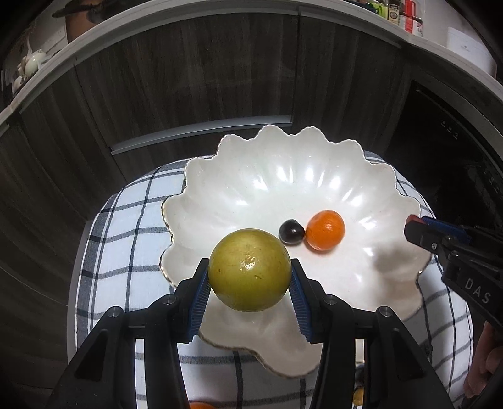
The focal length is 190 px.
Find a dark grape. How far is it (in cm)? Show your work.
Pixel: (292, 232)
Edge pixels: (279, 231), (304, 231)
Size in the image = 304 - 279 = 25 px
Actual size ≈ 2.7 cm
Distance = focal length * actual size / size in the image = 190 * 2.7 / 25 = 20.5 cm
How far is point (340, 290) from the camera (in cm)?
17.7
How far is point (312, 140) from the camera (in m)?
0.25
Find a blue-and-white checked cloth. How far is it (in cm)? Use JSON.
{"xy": [129, 236], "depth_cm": 22.5}
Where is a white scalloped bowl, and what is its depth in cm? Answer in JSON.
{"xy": [268, 179], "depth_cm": 25.8}
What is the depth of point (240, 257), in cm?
9.0
